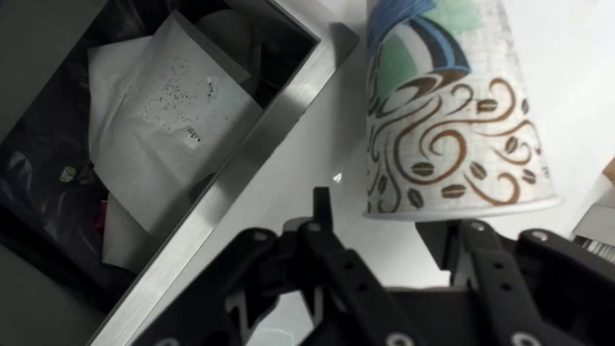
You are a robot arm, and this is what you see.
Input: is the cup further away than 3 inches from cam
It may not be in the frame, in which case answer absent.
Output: yep
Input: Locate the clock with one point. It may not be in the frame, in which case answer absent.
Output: absent
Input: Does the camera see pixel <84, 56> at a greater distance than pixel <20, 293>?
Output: yep
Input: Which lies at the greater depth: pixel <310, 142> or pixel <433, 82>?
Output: Ranking pixel <310, 142> and pixel <433, 82> by depth, the farther comes out as pixel <310, 142>.
